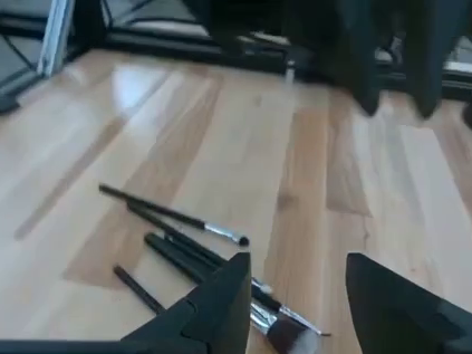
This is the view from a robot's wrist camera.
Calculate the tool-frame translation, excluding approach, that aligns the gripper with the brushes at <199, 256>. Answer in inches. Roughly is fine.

left by 2 inches, down by 3 inches

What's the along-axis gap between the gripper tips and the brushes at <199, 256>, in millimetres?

133 millimetres

